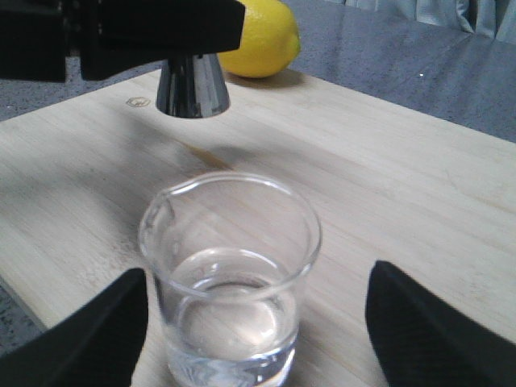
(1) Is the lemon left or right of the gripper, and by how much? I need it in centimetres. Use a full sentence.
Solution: Measured sideways from the fingers, the position of the lemon is 0.9 centimetres right.
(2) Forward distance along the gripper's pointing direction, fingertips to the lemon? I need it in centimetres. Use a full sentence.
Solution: The lemon lies ahead of the gripper tips, along the gripper axis, by 21.9 centimetres.
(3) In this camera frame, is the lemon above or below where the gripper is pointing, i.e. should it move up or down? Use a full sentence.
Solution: To point right at the lemon, the image-frame shift for the gripper is up.
